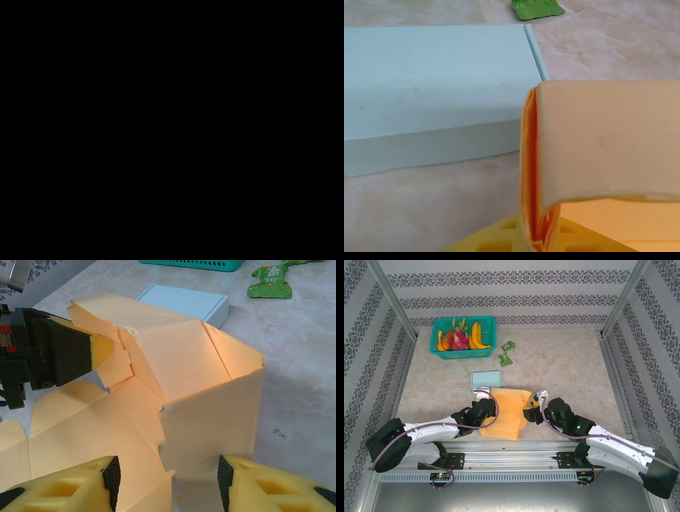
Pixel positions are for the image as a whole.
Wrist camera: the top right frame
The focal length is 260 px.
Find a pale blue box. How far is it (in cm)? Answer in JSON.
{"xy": [430, 87], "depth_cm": 17.7}
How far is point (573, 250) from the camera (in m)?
0.071
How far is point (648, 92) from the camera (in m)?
0.064
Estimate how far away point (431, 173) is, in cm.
18.9
